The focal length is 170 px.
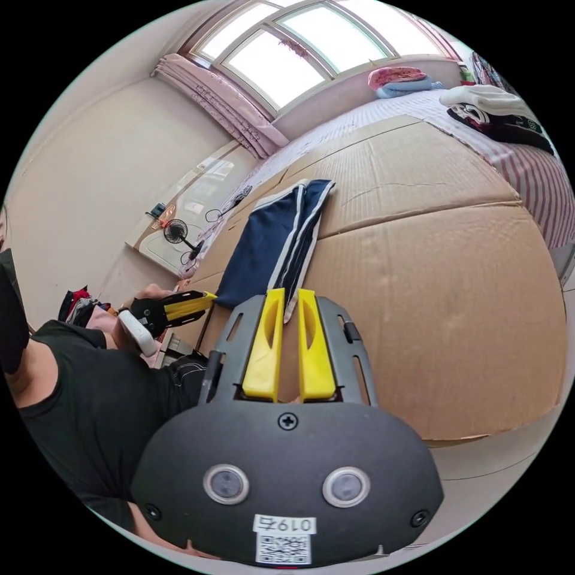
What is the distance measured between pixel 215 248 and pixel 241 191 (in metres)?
0.997

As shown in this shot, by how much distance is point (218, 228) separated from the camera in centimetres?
153.6

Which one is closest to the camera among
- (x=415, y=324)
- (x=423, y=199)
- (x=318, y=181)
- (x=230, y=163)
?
(x=415, y=324)

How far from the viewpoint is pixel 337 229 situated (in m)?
0.363

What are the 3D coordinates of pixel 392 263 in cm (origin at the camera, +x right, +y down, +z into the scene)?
(16.9, -4.4, 24.0)

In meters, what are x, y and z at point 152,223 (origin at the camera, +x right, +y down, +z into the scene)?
(-1.674, -0.839, 1.567)

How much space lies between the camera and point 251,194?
4.337ft

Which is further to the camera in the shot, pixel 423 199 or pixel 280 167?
pixel 280 167

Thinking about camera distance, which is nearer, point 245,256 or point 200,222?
point 245,256

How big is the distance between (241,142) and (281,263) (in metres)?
3.672

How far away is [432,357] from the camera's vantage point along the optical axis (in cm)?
14.8

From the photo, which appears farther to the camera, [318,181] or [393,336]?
[318,181]

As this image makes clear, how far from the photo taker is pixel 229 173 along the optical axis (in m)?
2.363

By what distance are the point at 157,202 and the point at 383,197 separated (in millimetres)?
2572

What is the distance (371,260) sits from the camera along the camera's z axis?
270mm

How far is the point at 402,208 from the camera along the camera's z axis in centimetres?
26.8

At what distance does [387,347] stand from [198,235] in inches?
90.11

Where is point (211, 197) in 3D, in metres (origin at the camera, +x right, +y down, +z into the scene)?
(-1.138, -1.379, 2.114)

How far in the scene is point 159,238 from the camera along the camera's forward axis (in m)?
1.607

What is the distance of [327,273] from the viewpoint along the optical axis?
32.0 centimetres

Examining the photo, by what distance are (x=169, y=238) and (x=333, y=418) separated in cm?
191.5

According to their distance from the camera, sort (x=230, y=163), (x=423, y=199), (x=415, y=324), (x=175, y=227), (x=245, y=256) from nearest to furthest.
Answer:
(x=415, y=324)
(x=423, y=199)
(x=245, y=256)
(x=175, y=227)
(x=230, y=163)

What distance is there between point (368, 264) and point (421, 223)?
0.129m
